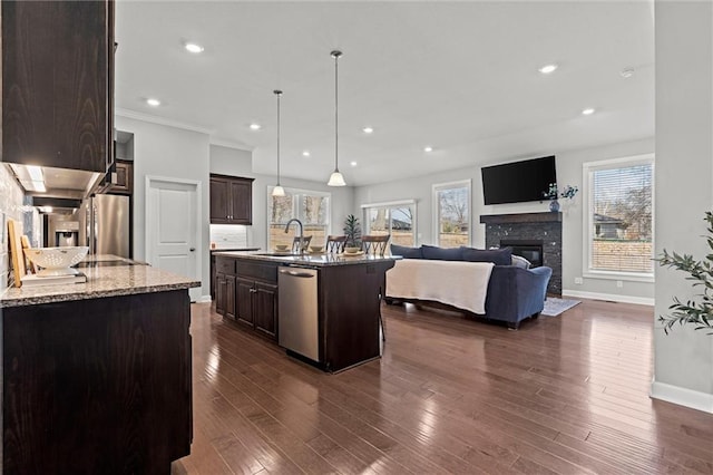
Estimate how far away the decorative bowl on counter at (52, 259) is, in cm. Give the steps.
Endpoints: (24, 253), (88, 251)
True size: about 30.0 cm
Apparent size = sqrt((88 - 24)^2 + (253 - 251)^2) = 64 px
Focal length: about 350 px
Distance = focal length * true size / apparent size = 350 * 30.0 / 64 = 164.1 cm
